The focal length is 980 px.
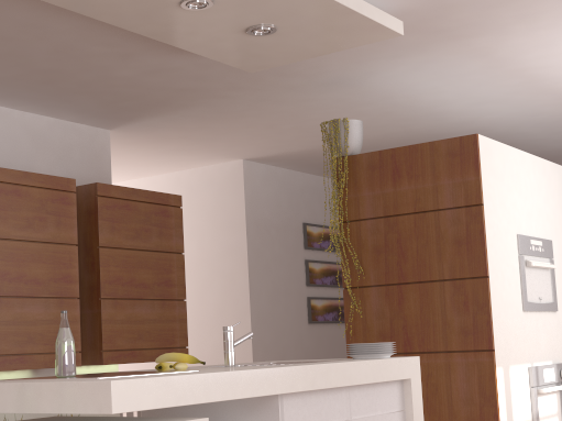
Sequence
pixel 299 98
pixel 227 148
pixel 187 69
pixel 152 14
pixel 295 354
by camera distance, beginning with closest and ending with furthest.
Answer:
pixel 152 14 → pixel 187 69 → pixel 299 98 → pixel 227 148 → pixel 295 354

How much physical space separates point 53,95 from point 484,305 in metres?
2.88

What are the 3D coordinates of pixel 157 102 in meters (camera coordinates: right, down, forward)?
(-0.81, -0.71, 6.39)

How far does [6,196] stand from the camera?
18.6 ft

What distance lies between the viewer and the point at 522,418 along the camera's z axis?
5647mm

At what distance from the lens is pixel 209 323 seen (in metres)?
8.56

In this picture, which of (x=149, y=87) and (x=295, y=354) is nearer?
(x=149, y=87)

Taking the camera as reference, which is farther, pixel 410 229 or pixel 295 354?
pixel 295 354

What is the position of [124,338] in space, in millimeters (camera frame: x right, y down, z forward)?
(-1039, 850, 6412)

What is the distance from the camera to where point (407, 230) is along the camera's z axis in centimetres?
573

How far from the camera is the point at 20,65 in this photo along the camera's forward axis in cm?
538

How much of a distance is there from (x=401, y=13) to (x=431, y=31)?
0.38m

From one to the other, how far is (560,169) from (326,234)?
3.19m

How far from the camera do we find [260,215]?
8.64 metres

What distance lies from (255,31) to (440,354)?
84.3 inches

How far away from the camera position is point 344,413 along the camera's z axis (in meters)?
4.10

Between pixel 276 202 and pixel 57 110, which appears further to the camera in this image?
pixel 276 202

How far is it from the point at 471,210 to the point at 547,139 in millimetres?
3203

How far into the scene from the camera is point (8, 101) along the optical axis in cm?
612

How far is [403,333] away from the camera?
5683 millimetres

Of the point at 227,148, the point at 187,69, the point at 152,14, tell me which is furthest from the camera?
the point at 227,148

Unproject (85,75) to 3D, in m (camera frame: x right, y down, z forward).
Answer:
(-1.14, -0.79, 5.66)

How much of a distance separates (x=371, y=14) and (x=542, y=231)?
2.36 metres
